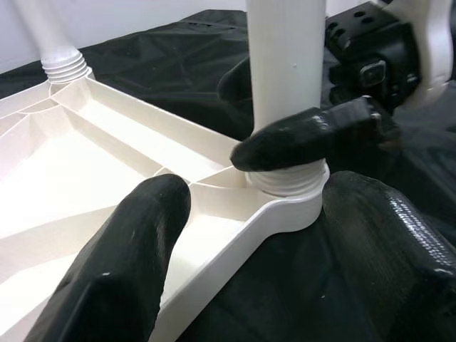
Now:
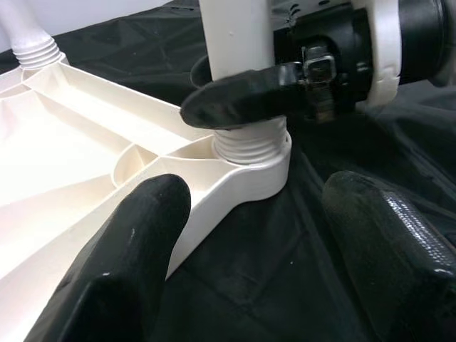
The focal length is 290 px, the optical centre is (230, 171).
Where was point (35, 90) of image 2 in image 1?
[63, 106]
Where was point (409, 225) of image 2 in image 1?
on the gripper
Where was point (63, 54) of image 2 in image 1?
[90, 69]
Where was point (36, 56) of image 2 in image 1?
[64, 71]
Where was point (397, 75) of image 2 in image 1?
moved
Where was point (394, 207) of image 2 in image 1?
on the gripper
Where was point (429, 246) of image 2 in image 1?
on the gripper
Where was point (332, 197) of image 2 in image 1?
on the gripper
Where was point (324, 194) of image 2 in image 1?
on the gripper
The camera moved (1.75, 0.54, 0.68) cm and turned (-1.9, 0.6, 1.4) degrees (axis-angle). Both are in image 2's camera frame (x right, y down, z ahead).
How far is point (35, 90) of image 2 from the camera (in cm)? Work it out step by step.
Same point in image 1: (63, 106)
Lens distortion: small
Without the rotation = (63, 106) rotated by (1.9, -0.6, -1.4) degrees = (56, 100)
Shift in x = 56 - 35 = 21 px
Pixels from centre = 56 - 230 = -174 px
Depth = (focal length × move right - pixels from centre × move ahead) / shift = (290 × 1.75 - (-174) × 0.68) / 21 = (507.5 - (-118.32)) / 21 = 625.82 / 21 = 29.8 cm
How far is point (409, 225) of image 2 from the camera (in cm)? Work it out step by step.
Same point in image 1: it moves with the camera, so can't triangulate
Depth by eye ≈ 6.2 cm
